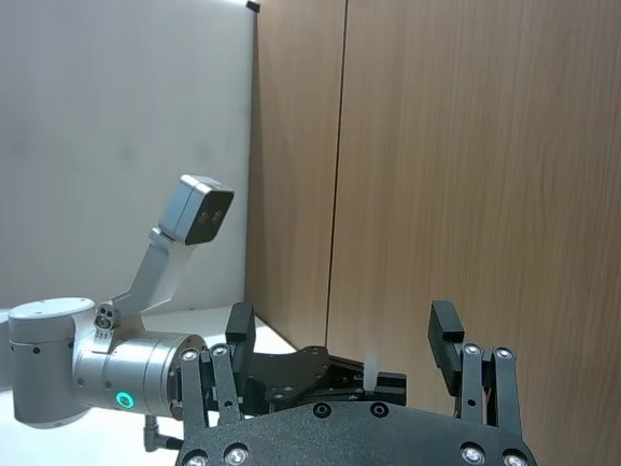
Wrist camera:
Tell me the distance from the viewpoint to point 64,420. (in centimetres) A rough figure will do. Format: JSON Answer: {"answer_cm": 31}
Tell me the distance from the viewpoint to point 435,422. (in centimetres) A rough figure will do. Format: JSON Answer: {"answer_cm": 11}
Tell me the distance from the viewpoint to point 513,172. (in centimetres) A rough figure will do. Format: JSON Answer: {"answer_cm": 39}
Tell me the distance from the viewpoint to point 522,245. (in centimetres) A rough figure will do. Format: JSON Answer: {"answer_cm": 39}
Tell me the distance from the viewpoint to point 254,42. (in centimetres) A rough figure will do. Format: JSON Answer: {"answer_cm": 90}
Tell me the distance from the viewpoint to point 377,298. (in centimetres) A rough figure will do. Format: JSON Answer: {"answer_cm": 58}
